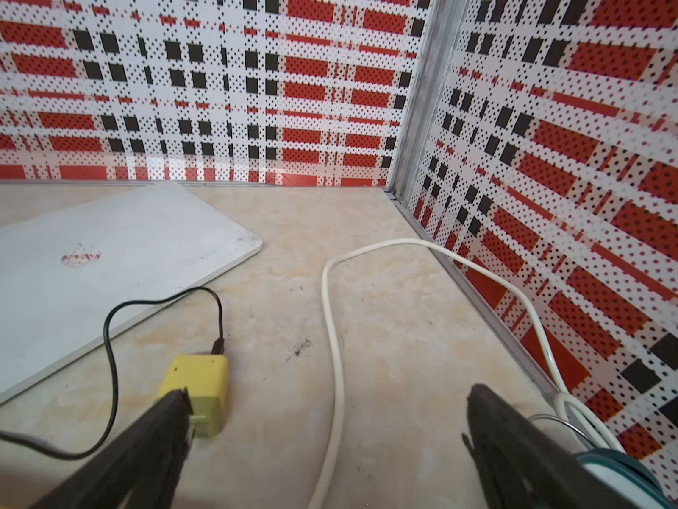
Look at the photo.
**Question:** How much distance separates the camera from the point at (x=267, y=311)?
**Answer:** 0.288 metres

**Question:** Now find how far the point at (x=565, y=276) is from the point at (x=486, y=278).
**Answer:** 0.092 metres

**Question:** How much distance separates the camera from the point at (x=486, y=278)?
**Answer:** 0.391 metres

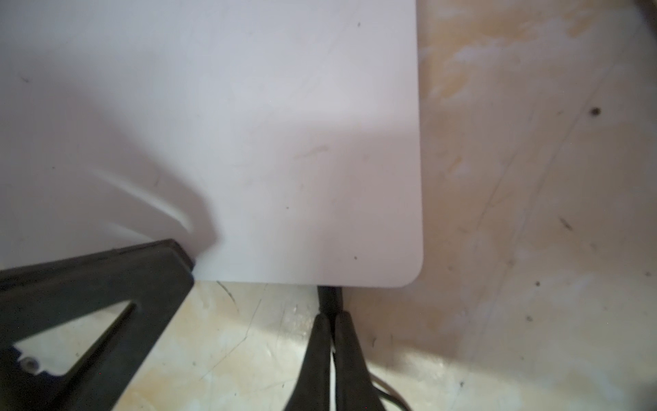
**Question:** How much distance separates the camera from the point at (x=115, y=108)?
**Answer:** 0.092 metres

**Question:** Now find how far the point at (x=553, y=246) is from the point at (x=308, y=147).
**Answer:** 0.092 metres

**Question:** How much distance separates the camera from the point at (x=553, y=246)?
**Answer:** 0.081 metres

